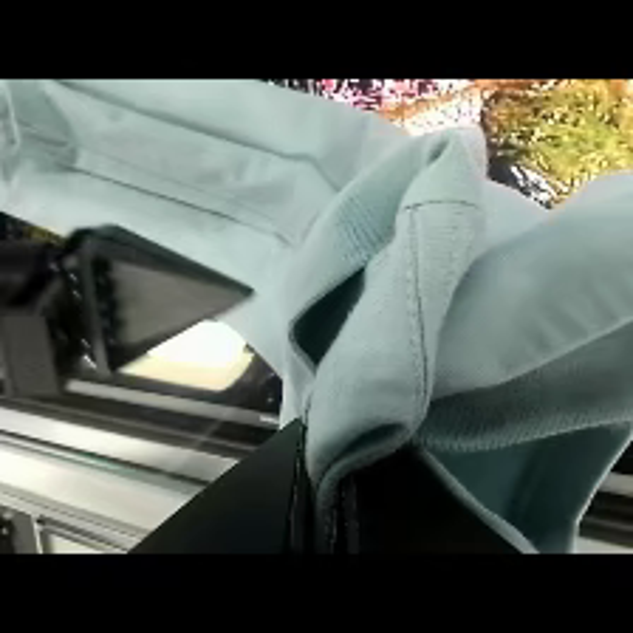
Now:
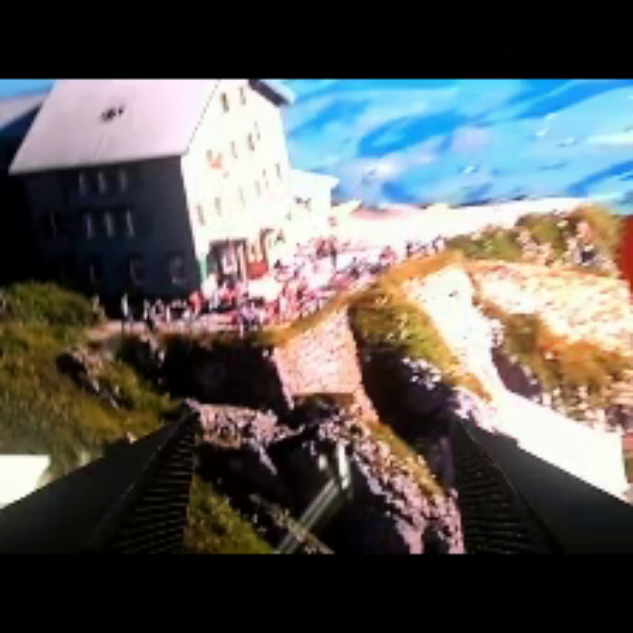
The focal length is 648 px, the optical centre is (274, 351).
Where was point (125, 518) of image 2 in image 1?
on the gripper
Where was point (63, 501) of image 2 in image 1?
on the gripper
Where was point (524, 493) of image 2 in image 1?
on the gripper
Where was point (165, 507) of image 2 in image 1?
on the gripper
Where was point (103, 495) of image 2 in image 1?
on the gripper
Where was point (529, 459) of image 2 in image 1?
on the gripper
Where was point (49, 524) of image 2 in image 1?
on the gripper
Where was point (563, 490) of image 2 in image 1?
on the gripper
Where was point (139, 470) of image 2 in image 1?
on the gripper
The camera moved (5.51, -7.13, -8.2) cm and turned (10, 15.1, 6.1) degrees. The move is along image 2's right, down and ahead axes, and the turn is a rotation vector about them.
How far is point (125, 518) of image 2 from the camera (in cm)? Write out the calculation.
Same point in image 1: it moves with the camera, so can't triangulate
Depth ≈ 13.1 cm
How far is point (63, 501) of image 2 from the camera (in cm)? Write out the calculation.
Same point in image 1: it moves with the camera, so can't triangulate
Depth ≈ 12.0 cm
